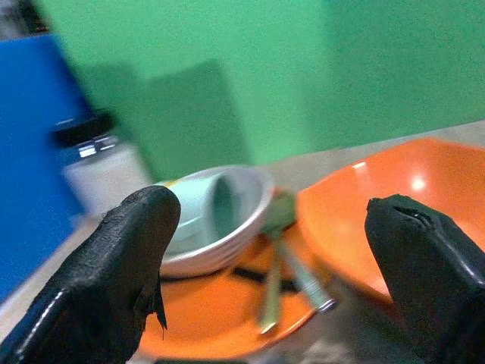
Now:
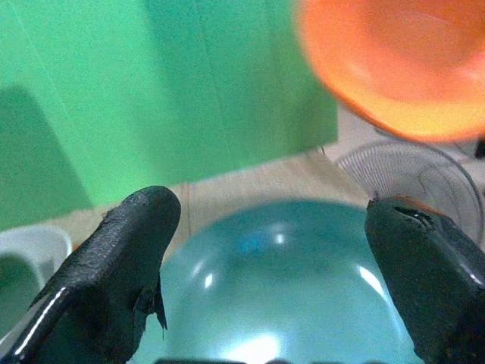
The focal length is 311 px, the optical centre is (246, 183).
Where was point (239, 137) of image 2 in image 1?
[397, 106]
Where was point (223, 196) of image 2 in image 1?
hidden
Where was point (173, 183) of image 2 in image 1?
[324, 149]
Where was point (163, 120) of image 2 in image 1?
[325, 89]
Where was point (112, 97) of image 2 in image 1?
[284, 67]
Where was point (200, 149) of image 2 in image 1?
[356, 117]
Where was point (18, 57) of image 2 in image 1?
[218, 35]
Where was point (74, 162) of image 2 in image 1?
[244, 126]
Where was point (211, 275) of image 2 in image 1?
hidden
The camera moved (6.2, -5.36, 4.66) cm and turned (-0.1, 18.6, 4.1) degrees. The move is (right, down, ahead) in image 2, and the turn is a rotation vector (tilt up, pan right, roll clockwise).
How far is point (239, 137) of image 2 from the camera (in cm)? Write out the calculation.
Same point in image 1: (397, 106)
Lens distortion: small
Corrected for the turn = (397, 106) rotated by (0.1, -18.6, -4.1) degrees = (281, 106)
Parallax in x = 281 - 239 = 42 px
Pixels from centre = 281 - 246 = 35 px
Depth = (focal length * move right - pixels from centre * move ahead) / parallax = (311 * 6.2 - 35 * 4.66) / 42 = (1928.2 - 163.1) / 42 = 1765.1 / 42 = 42.0 cm
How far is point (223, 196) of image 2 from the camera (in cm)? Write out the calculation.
Same point in image 1: hidden, so can't triangulate
Depth: about 40.1 cm
